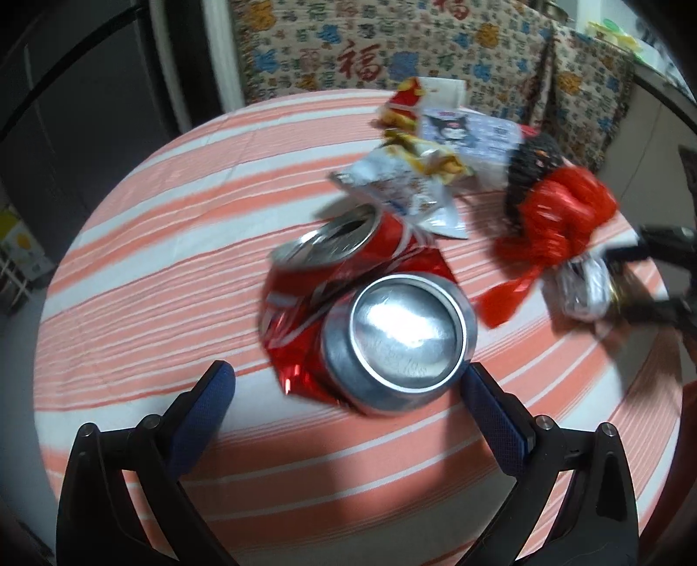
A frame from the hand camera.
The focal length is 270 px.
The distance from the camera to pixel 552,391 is 10.1 centimeters.
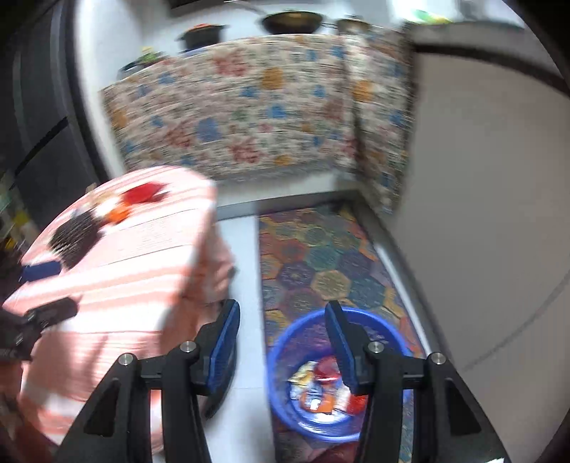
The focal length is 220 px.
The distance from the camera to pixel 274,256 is 86.8 centimeters.
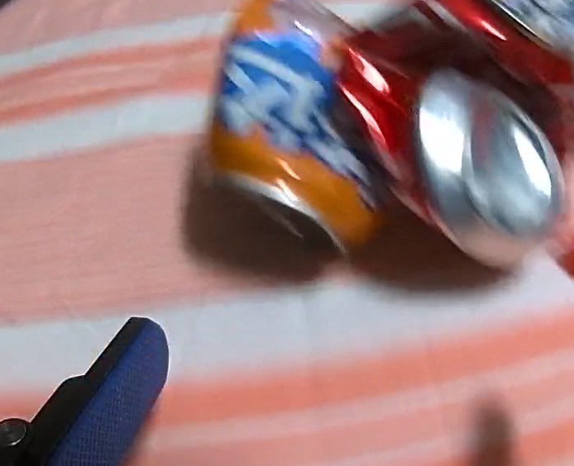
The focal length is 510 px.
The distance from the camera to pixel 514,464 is 12.9 centimeters.
